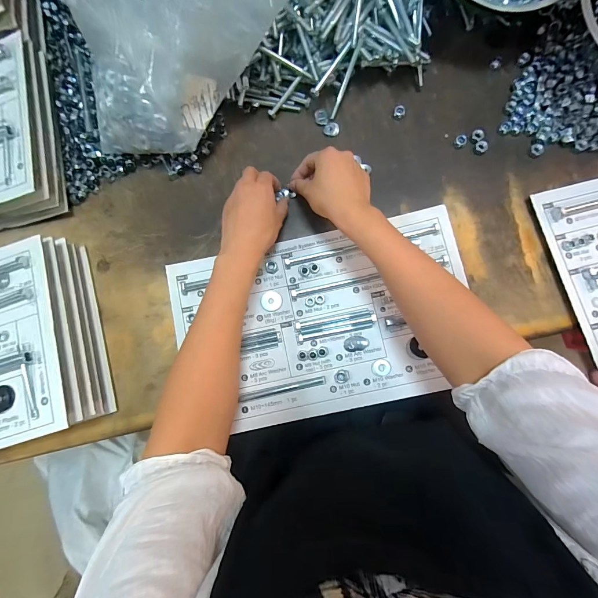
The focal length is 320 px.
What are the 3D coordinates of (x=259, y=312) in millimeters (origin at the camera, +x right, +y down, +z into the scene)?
(-55, 18, 446)

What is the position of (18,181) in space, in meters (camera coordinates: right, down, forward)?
(-0.365, -0.153, 0.420)

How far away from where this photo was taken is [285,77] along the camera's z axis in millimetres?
474

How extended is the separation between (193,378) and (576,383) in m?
0.335

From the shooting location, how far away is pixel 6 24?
447 millimetres

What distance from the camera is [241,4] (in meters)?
0.403

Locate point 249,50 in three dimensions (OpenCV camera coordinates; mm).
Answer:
(-63, -318, 413)

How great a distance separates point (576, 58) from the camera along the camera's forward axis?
0.448 m

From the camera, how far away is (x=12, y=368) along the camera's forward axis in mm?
373

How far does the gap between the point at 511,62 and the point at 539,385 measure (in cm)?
48.5

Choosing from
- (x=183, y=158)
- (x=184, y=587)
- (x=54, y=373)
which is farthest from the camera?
(x=183, y=158)

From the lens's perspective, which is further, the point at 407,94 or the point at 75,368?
the point at 407,94

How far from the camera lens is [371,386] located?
423 millimetres

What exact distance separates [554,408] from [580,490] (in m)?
0.056

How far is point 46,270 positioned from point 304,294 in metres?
0.325

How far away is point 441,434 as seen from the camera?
1.153ft

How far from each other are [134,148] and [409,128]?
15.37 inches

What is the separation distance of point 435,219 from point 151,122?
40.3 cm

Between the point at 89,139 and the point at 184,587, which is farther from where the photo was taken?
the point at 89,139

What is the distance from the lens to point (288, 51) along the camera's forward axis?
47.0 centimetres

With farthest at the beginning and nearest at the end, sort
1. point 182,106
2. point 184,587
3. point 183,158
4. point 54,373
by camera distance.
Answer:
point 183,158 > point 182,106 > point 54,373 > point 184,587

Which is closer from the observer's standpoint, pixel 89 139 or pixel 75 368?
pixel 75 368

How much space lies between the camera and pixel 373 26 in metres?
0.451
